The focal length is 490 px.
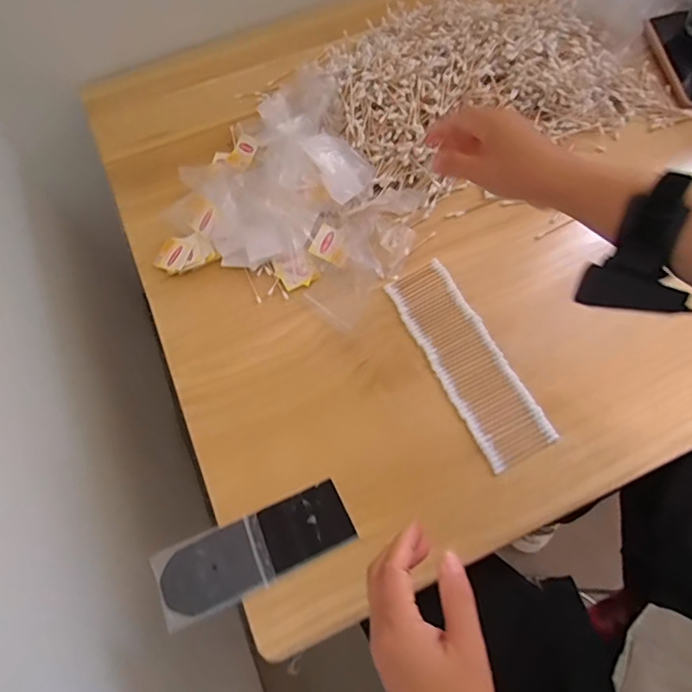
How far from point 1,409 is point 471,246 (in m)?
0.598

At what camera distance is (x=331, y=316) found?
542 millimetres

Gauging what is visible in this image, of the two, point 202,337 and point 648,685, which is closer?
point 648,685

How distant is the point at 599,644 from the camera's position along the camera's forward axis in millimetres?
442

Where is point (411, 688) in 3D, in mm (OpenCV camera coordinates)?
(38, 196, 285)

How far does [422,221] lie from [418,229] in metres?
0.013

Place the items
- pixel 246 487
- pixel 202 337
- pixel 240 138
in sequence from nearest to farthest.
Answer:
pixel 246 487 < pixel 202 337 < pixel 240 138

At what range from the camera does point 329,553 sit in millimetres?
444

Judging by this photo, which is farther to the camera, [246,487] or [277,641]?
[246,487]

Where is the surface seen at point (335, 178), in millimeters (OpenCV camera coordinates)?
(-11, -184, 542)

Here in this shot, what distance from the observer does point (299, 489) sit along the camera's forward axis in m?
0.467

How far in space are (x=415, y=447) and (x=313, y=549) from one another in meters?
0.133

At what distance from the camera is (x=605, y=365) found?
507 mm

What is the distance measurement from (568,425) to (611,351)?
0.097m

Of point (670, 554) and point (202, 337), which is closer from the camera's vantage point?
point (670, 554)

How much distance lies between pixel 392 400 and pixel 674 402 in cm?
27.7

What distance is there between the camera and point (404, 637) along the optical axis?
0.294 meters

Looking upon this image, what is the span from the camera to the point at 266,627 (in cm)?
41.4

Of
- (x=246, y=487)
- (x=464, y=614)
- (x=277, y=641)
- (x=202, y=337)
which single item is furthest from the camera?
(x=202, y=337)

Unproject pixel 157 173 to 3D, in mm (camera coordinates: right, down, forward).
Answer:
(-243, -223, 636)

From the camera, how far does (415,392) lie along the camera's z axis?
503 mm

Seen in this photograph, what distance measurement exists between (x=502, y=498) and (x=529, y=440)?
6.3 centimetres

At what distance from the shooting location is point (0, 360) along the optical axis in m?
0.632
